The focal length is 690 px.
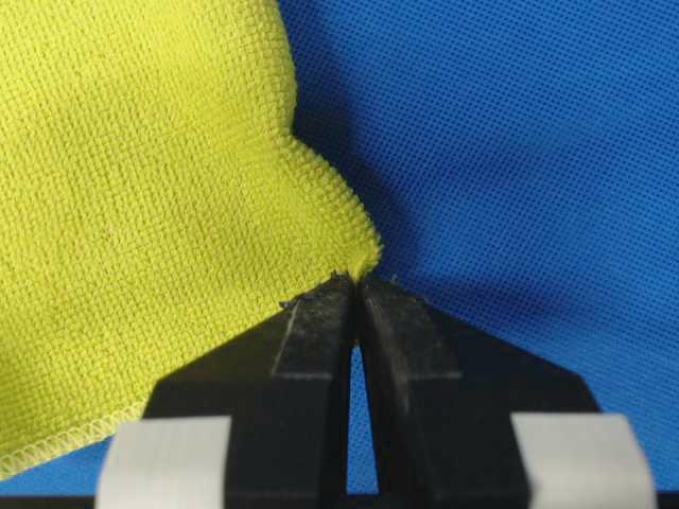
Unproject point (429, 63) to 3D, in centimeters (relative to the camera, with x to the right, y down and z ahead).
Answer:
(2.3, -5.0, 17.1)

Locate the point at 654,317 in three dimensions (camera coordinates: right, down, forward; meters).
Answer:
(0.081, 0.013, 0.175)

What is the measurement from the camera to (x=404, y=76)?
17.1cm

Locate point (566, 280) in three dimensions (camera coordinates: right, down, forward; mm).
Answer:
(58, 4, 175)

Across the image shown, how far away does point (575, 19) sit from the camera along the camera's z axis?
168 mm

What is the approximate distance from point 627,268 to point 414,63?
7.4 cm

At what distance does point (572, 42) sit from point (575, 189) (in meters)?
0.036

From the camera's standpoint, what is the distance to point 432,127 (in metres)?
0.172

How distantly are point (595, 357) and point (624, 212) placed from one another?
0.038 meters

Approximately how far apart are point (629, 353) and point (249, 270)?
0.099 m

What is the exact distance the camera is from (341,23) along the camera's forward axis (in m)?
0.171

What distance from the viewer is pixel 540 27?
169mm

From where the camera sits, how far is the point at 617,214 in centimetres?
17.2

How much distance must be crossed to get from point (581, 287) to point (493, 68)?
59mm

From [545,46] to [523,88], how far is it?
0.038 ft

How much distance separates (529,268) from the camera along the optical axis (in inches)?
6.89

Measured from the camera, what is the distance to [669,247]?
0.172 metres

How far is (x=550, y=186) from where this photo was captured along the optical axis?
0.172m
